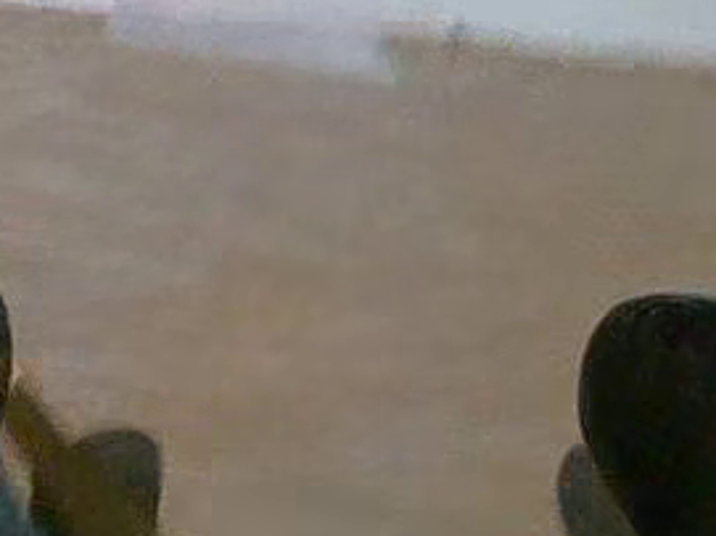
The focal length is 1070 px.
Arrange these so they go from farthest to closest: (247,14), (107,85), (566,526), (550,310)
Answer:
(247,14), (107,85), (550,310), (566,526)

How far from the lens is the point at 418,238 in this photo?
18.6cm

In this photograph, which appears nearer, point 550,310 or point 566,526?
point 566,526

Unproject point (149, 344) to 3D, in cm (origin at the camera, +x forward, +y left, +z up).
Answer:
(16.2, 3.2, -1.2)

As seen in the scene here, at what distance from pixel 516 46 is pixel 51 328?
0.13 m

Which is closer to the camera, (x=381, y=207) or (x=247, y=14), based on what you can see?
(x=381, y=207)

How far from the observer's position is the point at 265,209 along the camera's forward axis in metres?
0.19

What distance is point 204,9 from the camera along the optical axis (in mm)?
259

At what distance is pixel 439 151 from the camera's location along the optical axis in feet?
0.68

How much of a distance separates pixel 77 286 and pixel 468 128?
0.09m

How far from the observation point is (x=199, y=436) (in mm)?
148

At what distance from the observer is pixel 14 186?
19.2 centimetres

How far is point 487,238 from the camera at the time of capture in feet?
0.61

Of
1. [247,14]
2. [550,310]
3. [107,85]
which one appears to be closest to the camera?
[550,310]

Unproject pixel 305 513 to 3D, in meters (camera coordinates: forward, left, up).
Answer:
(0.140, 0.007, -0.032)

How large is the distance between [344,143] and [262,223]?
0.03 meters

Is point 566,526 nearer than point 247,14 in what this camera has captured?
Yes

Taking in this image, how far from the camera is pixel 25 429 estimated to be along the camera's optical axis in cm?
14.5

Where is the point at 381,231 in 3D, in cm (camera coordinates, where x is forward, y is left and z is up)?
(18.7, -0.4, 0.6)

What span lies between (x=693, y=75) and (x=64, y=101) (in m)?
0.14

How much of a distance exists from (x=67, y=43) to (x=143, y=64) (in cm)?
2.1

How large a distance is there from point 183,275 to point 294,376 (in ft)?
0.10

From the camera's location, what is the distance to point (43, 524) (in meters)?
0.13
